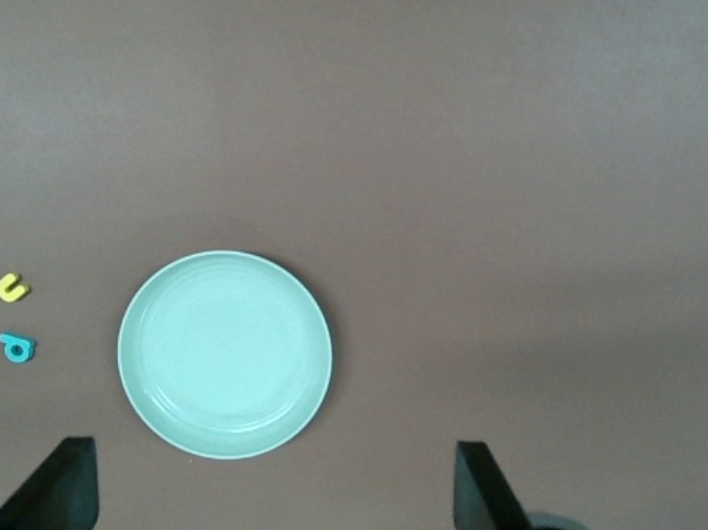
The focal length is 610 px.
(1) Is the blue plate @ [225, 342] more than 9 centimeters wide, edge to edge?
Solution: Yes.
